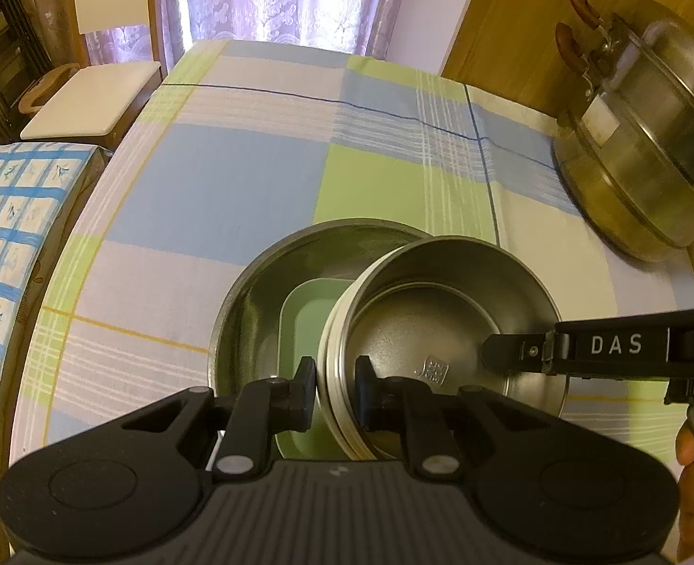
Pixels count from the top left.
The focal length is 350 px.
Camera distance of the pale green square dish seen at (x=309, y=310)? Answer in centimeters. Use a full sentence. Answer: The pale green square dish seen at (x=309, y=310) lies at roughly 25.0 cm from the camera.
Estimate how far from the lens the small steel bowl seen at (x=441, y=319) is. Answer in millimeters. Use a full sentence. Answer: The depth of the small steel bowl seen at (x=441, y=319) is 182 mm.
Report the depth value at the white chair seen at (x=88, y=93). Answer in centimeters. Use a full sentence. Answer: The distance between the lens and the white chair seen at (x=88, y=93) is 76.8 cm.
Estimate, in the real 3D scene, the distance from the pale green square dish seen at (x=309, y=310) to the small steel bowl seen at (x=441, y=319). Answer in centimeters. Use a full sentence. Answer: The Euclidean distance from the pale green square dish seen at (x=309, y=310) to the small steel bowl seen at (x=441, y=319) measures 10.2 cm.
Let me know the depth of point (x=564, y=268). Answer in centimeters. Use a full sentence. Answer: From the viewpoint of this photo, point (x=564, y=268) is 32.3 cm away.
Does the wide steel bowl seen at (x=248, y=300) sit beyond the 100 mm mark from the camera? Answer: yes
